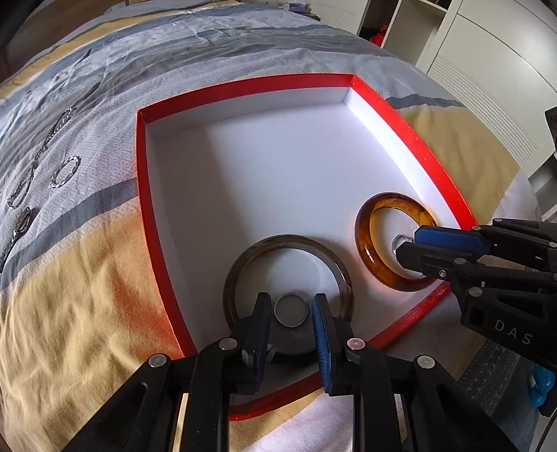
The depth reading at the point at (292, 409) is 92 mm.
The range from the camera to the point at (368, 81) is 271 mm.
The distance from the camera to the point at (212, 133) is 180 mm.
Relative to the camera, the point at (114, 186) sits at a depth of 146 mm.
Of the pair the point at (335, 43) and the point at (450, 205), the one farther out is the point at (335, 43).
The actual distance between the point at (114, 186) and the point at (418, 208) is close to 241 mm.
